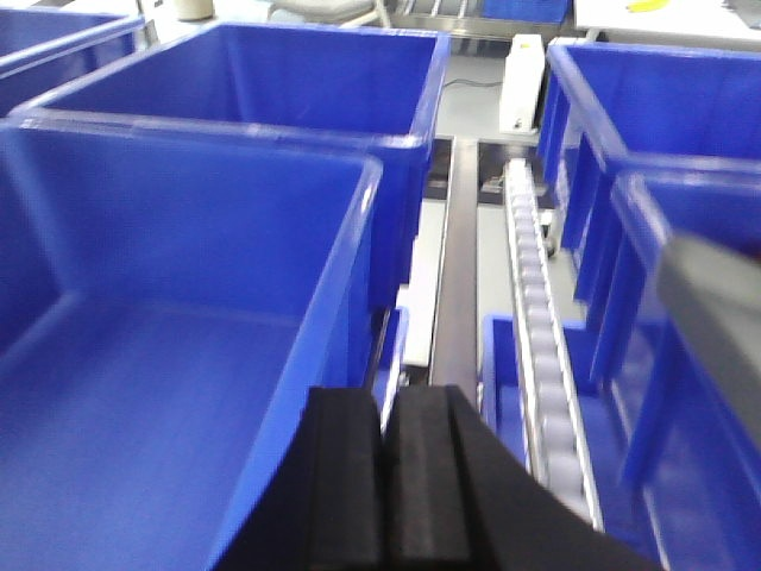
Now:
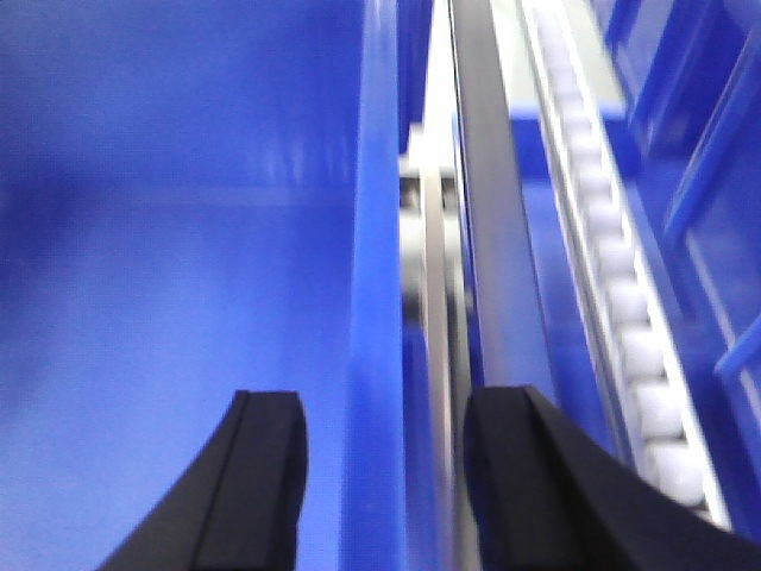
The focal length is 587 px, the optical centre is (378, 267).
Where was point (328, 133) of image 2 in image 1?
[313, 274]
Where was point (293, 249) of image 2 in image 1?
[273, 357]
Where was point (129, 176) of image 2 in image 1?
[161, 297]
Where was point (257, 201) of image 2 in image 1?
[253, 323]
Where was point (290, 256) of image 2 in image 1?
[270, 361]
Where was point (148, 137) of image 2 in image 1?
[182, 267]
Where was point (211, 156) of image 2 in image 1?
[225, 285]
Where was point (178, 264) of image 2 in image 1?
[183, 360]
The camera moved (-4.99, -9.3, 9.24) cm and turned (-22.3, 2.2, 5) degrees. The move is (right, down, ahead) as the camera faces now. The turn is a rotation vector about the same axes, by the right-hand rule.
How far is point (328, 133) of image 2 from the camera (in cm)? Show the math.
Same point in image 1: (313, 274)
Lens distortion: small
With the camera's turn undone = (313, 274) rotated by (22.3, -2.2, -5) degrees = (274, 42)
Disparity in y = 42 − 133 = -91 px
Pixels from centre = 42 − 267 = -225 px
Depth = (focal length × move down − pixels from centre × move ahead) ÷ disparity = (587 × (-9.3) − (-225) × 9.24) ÷ (-91) = (-5459.1 − (-2079)) ÷ (-91) = -3380.1 ÷ (-91) = 37.1 cm
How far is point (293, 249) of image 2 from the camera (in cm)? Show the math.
Same point in image 1: (273, 357)
Lens distortion: small
With the camera's turn undone = (273, 357) rotated by (22.3, -2.2, -5) degrees = (246, 135)
Disparity in y = 135 − 249 = -114 px
Pixels from centre = 135 − 267 = -132 px
Depth = (focal length × move down − pixels from centre × move ahead) ÷ disparity = (587 × (-9.3) − (-132) × 9.24) ÷ (-114) = (-5459.1 − (-1219.68)) ÷ (-114) = -4239.42 ÷ (-114) = 37.2 cm
